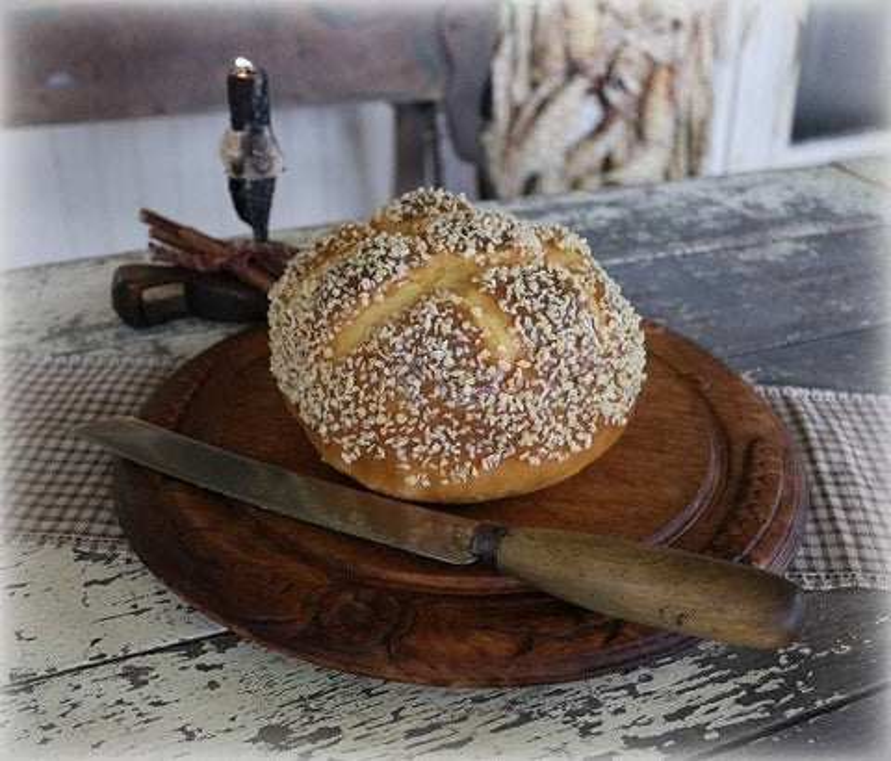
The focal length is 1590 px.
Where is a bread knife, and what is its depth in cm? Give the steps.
Pixel: (492, 544)
Endpoints: (75, 433), (799, 622)
Size in the image = √((799 - 75)² + (622 - 433)²) = 748 px
True size ≈ 29.6 cm
Distance from the camera = focal length × true size / size in the image = 1590 × 29.6 / 748 = 62.9 cm
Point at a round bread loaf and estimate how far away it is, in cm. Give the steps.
Pixel: (455, 349)
Endpoints: (270, 323), (641, 379)
Size in the image = √((641 - 270)² + (379 - 323)²) = 375 px
True size ≈ 16.4 cm
Distance from the camera = focal length × true size / size in the image = 1590 × 16.4 / 375 = 69.5 cm
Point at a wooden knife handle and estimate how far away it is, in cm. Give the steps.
Pixel: (656, 587)
Endpoints: (496, 546), (800, 620)
Size in the image = √((800 - 496)² + (620 - 546)²) = 313 px
True size ≈ 12.0 cm
Distance from the camera = focal length × true size / size in the image = 1590 × 12.0 / 313 = 61.0 cm
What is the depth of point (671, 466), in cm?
73.7
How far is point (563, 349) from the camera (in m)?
0.69
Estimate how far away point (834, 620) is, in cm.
69.1
